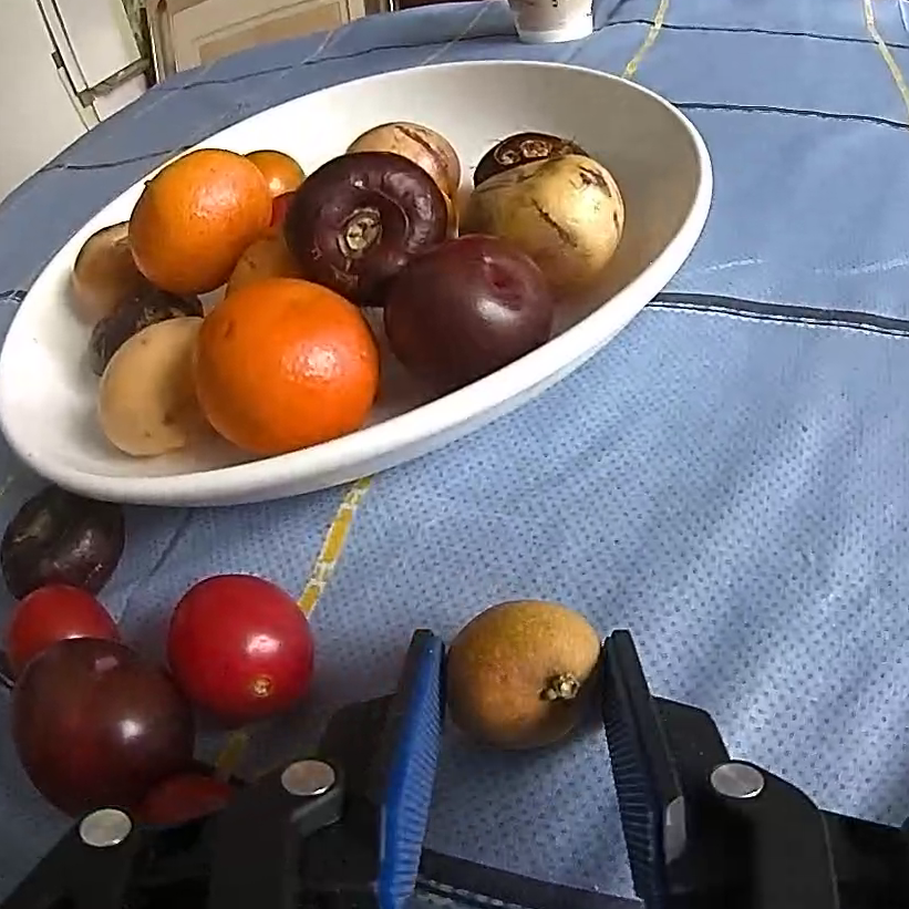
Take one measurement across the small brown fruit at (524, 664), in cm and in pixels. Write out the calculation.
Actual size ≈ 2.7 cm
Edge pixels: (524, 599), (524, 750)
Size in pixels = 750 − 599 = 151 px
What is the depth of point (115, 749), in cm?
10.4
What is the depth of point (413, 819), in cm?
8.3
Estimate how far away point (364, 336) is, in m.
0.152
